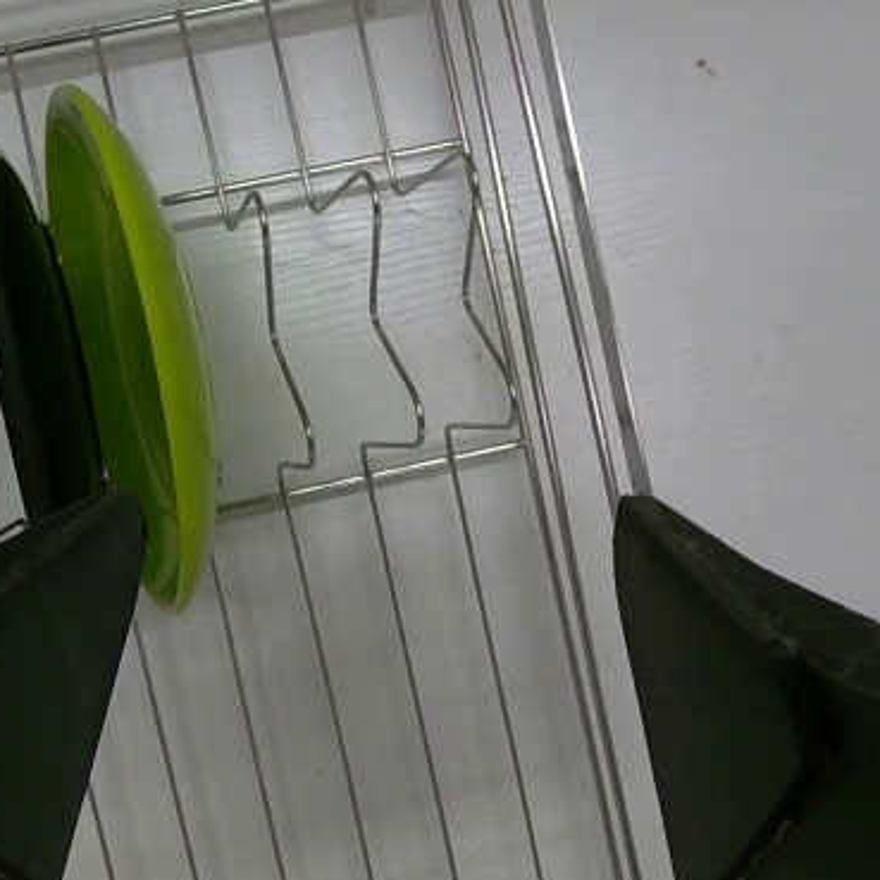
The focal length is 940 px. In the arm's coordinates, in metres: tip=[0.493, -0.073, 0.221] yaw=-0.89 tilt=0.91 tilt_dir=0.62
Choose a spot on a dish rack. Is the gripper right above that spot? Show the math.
Dish rack: at (549, 306)
Going straight down, the gripper lands at: (354, 464)
Offset right in the image ≈ 0.075 m
Offset up in the image ≈ 0.060 m
Image right, in the arm's axes = (cos(yaw), sin(yaw)) = (cos(-0.89), sin(-0.89)) = (0.629, -0.777)
Image up, in the arm's axes = (-sin(yaw), cos(yaw)) = (0.777, 0.629)
Move = offset right * image right + offset up * image up = 0.075 * (0.629, -0.777) + 0.060 * (0.777, 0.629) = (0.094, -0.021) m
Target = tip + move = (0.493, -0.073) + (0.094, -0.021) = (0.587, -0.094) m
Length of the move = sqrt(0.094^2 + (-0.021)^2) = 0.096 m
Lined up (within 0.02 m)? 0.096 >= 0.02, so no
